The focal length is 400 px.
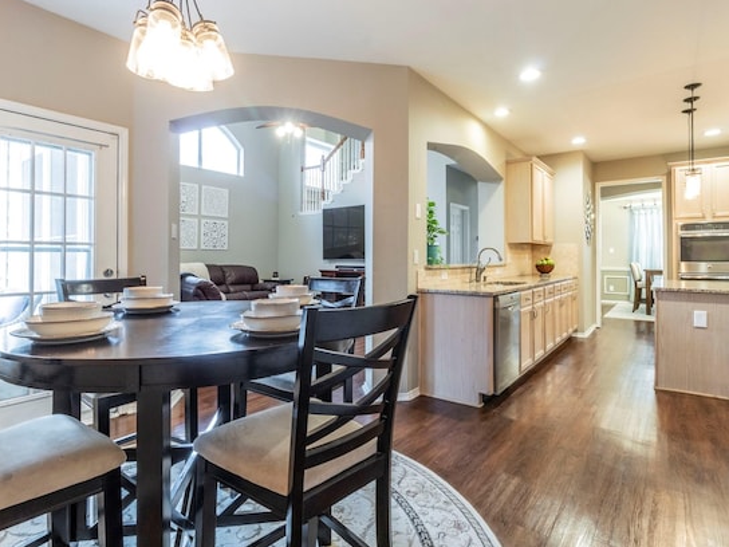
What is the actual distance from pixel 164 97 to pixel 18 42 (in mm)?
808

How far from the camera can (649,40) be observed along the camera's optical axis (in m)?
2.84

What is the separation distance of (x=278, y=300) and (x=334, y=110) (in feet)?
7.22

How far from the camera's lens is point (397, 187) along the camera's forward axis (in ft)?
10.4

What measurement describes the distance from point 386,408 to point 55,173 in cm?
265

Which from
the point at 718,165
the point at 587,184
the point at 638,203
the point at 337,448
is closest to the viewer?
the point at 337,448

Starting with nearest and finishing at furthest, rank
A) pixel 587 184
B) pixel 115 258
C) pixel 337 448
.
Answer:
pixel 337 448
pixel 115 258
pixel 587 184

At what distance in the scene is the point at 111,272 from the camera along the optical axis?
9.23 ft

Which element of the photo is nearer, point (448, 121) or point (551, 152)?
point (448, 121)

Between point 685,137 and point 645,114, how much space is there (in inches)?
53.3

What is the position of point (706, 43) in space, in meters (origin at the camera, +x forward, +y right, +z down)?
(2.87, 2.43, -1.63)

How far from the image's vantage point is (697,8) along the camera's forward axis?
247 centimetres

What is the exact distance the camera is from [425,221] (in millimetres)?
3451

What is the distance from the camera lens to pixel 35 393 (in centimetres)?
251

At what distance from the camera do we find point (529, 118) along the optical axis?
4.42m

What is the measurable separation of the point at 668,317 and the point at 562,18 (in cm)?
251

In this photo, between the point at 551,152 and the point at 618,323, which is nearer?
the point at 551,152

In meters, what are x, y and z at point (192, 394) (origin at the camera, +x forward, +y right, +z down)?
(1.99, -0.85, 0.60)

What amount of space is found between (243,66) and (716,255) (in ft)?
18.7

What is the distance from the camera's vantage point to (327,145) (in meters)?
9.72

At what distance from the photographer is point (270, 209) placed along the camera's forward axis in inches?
380

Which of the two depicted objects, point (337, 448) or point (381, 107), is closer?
point (337, 448)

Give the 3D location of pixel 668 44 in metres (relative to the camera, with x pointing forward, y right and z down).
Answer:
(2.89, 2.17, -1.64)
